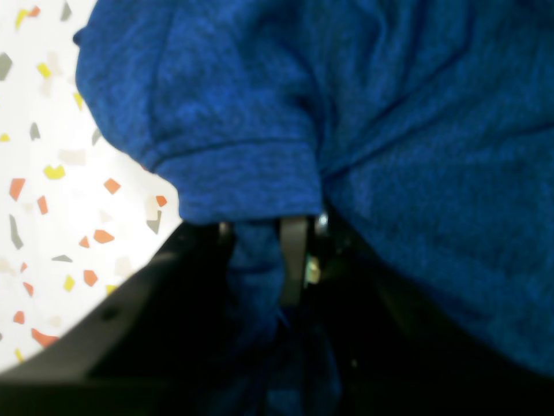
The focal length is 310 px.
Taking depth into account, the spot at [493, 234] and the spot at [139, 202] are 142 mm apart.
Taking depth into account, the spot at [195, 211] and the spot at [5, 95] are 141 mm apart.
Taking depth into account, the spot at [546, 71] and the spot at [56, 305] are 232 mm apart.
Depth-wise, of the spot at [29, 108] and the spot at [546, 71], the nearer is the spot at [546, 71].
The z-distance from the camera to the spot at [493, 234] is 103 mm.
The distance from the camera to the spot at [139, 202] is 146 mm.
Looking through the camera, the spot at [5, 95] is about 154 mm away.
